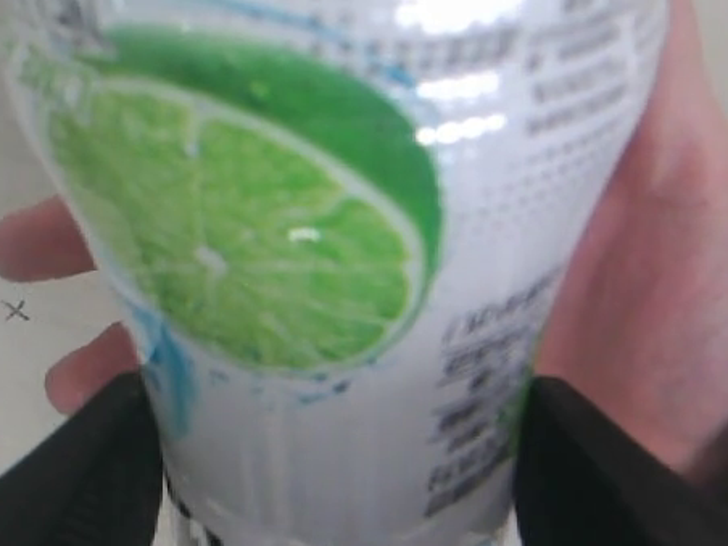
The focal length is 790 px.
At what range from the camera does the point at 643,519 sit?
0.082 metres

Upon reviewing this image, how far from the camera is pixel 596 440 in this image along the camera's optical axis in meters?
0.099

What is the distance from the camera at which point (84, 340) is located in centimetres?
26.5

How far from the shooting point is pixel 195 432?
98 mm

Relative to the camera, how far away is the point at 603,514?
0.298ft

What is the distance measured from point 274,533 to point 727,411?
0.360 ft

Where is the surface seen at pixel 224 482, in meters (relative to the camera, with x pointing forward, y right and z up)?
(0.101, -0.017, -0.026)

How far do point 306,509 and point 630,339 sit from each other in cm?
9.5

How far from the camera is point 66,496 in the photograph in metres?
0.083

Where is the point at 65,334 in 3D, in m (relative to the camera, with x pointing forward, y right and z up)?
(0.265, -0.100, -0.020)

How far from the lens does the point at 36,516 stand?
0.258 feet

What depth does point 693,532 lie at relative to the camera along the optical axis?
3.17 inches

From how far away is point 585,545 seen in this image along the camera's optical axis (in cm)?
9.6

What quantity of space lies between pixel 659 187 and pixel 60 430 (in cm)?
11.5

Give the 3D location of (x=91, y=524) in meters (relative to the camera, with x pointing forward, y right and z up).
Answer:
(0.091, -0.031, -0.028)
